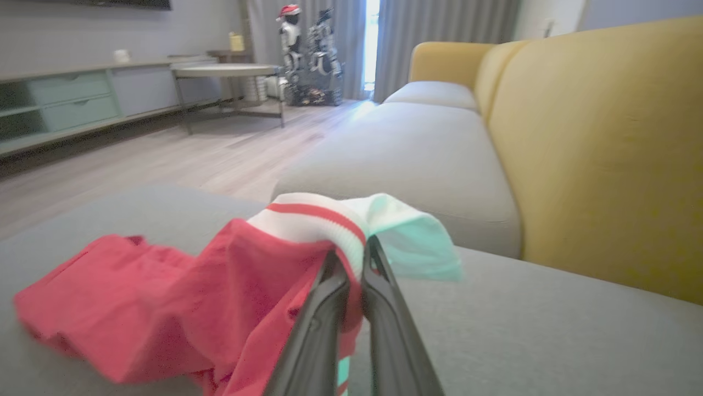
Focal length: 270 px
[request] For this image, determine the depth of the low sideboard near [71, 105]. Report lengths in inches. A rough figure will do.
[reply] ~63 inches
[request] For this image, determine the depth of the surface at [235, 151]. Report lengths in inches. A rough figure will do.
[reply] ~71 inches
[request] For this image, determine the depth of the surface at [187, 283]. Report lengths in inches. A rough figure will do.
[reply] ~7 inches
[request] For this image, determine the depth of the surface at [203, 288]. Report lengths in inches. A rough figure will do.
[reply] ~7 inches
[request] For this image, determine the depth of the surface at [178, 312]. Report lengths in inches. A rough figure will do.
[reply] ~7 inches
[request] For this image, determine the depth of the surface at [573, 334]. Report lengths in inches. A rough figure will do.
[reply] ~10 inches
